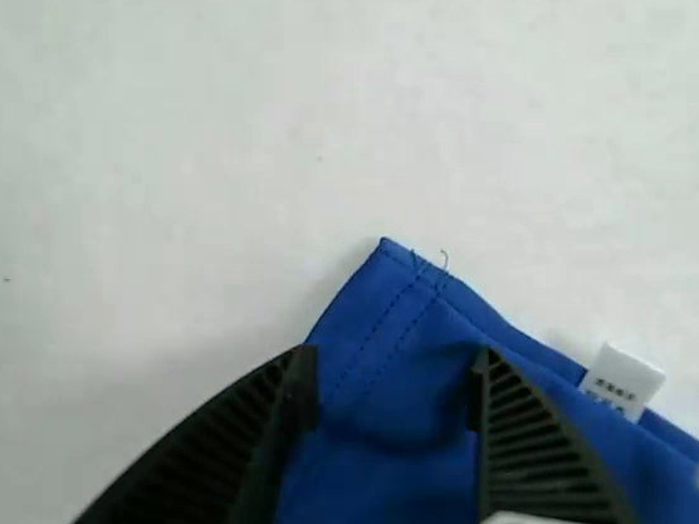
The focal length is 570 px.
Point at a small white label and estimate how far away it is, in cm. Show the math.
Location: (621, 381)
Opposite edges: (592, 364), (650, 399)
Size in pixels = sqrt((650 - 592)^2 + (399 - 364)^2) = 68 px
Actual size: about 1.6 cm
Distance from the camera = focal length * actual size / size in pixels = 570 * 1.6 / 68 = 13.4 cm
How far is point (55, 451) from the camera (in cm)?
14.1
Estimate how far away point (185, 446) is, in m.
0.097
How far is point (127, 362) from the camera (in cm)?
14.3
